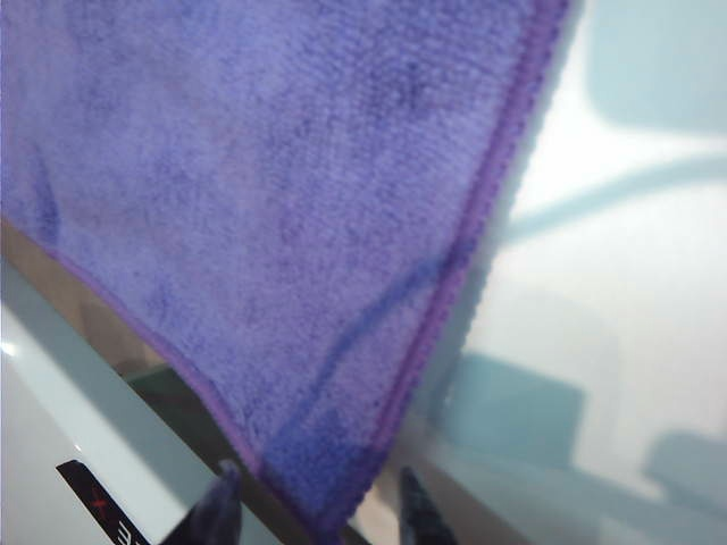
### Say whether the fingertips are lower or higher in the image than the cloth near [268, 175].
lower

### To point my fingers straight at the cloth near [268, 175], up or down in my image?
up

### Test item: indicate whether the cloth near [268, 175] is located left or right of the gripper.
left

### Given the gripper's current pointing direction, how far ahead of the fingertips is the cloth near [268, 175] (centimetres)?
4.3 cm

